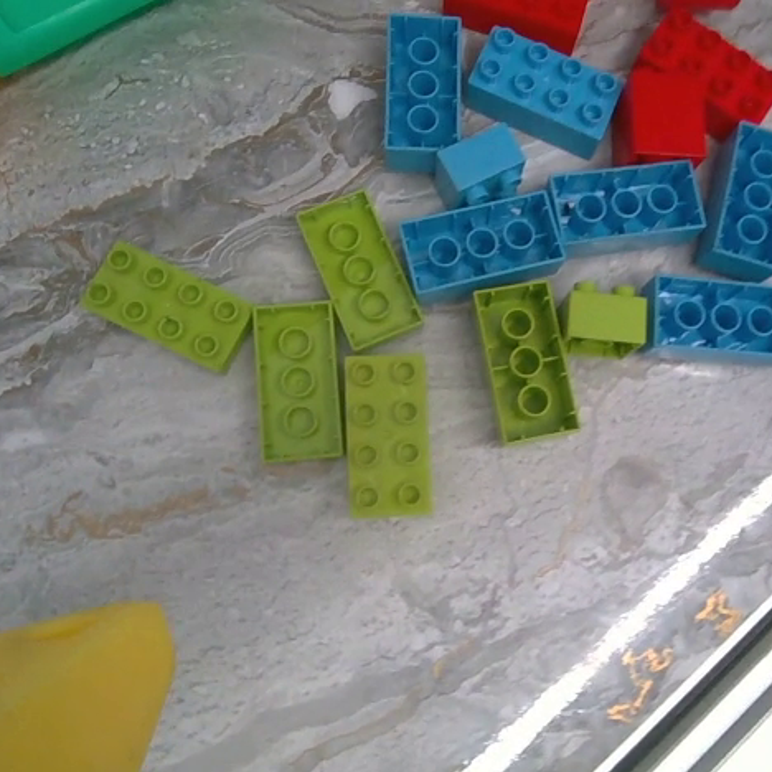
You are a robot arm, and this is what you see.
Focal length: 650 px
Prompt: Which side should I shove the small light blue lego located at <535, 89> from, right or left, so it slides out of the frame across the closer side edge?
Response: left

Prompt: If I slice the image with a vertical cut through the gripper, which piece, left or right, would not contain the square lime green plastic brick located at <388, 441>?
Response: right

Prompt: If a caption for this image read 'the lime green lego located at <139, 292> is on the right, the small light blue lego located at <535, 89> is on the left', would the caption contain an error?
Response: yes

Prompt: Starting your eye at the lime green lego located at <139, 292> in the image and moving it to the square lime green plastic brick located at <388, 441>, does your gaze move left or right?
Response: right

